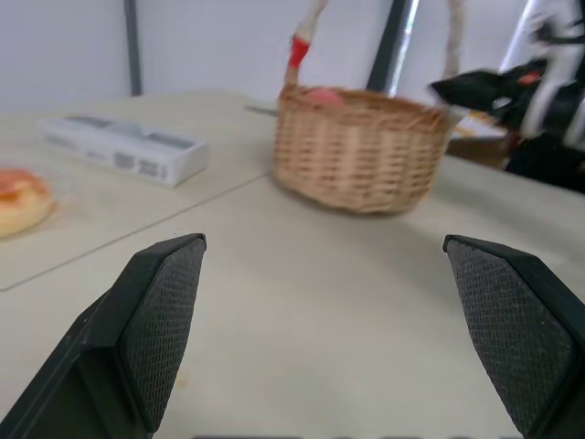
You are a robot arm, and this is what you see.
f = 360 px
Query: Check whether the point at 147,326 lies at a greater depth than the point at 320,171. Yes or no?
Result: No.
Query: Is the point at 116,32 less than 200 centimeters from the camera? Yes or no?
Result: Yes.
Query: Do you think the point at 139,48 or the point at 441,99 is closer to the camera?
Result: The point at 441,99.
